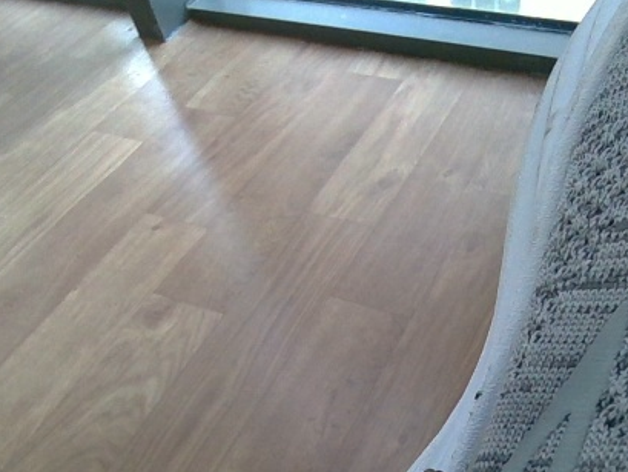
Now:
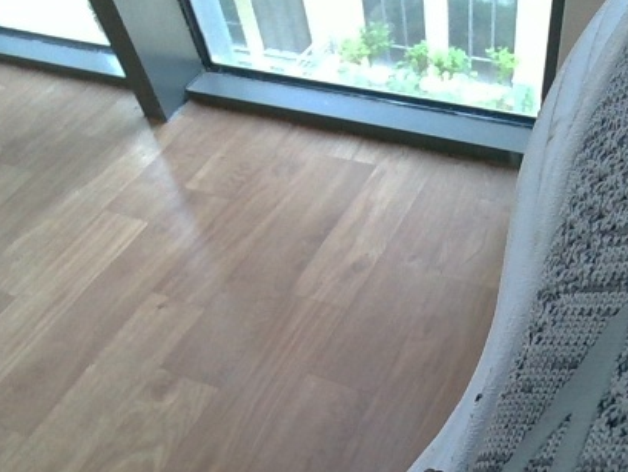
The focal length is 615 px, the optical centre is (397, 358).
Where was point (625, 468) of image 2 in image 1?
on the gripper
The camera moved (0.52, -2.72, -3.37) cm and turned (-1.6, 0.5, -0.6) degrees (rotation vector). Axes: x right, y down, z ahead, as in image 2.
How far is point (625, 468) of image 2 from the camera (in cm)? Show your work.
In image 1: it moves with the camera, so can't triangulate
Depth ≈ 7.0 cm
